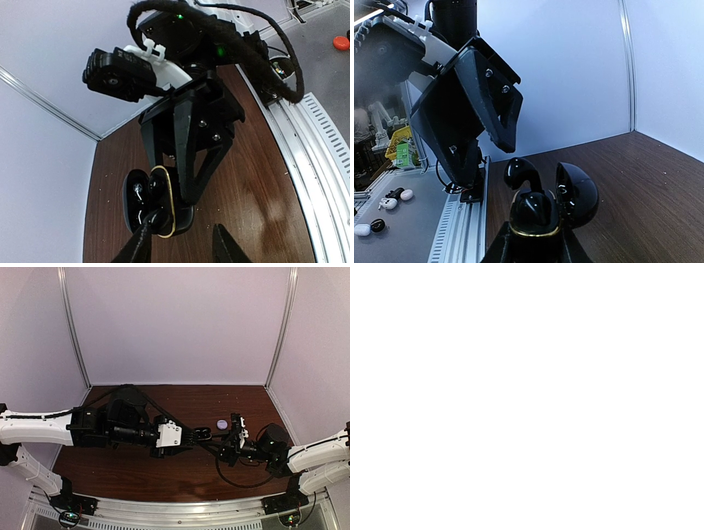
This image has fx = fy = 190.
(1) Say the depth of the black charging case @ 534,213. (in inches) Tell me briefly.
Solution: Roughly 3 inches.
(2) Give me the depth of the point at 532,26. (in inches) Tell me briefly.
Solution: Looks like 26 inches.
(3) Depth to the aluminium rail @ 463,220, please. (in inches) Answer in a sentence.
Solution: That's 16 inches.
(4) how far between the aluminium rail @ 463,220 and the black charging case @ 534,213
(in inches) Tell me briefly.
Solution: Around 17 inches.
